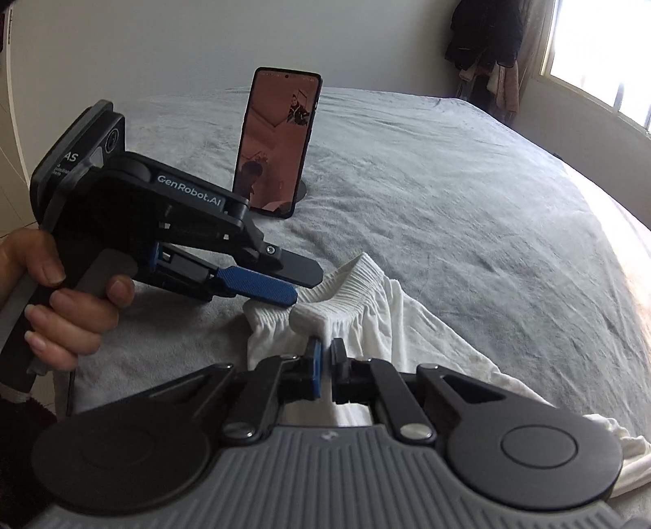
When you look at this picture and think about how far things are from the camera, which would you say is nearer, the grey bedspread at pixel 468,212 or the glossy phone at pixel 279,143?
The glossy phone
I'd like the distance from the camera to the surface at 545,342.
24.3 centimeters
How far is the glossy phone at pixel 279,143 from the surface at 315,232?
10.7 centimeters
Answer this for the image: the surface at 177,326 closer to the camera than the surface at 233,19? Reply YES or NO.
YES
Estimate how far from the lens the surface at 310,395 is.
9.3 centimeters
